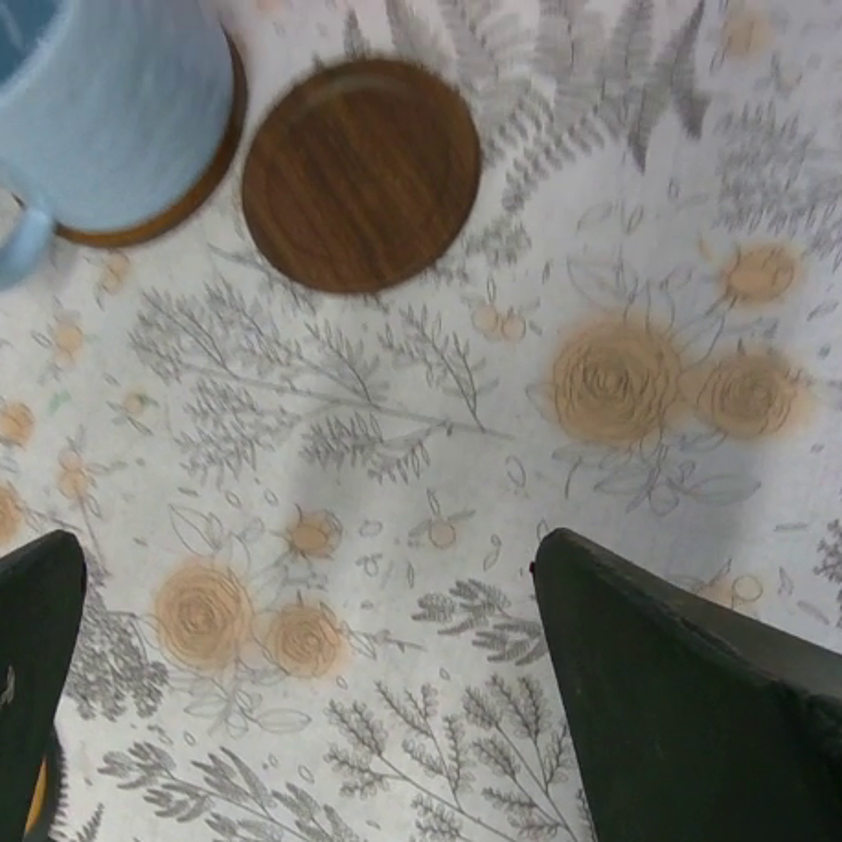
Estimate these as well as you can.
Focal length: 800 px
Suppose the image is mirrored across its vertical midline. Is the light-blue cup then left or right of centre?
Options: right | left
right
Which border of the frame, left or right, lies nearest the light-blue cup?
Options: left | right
left
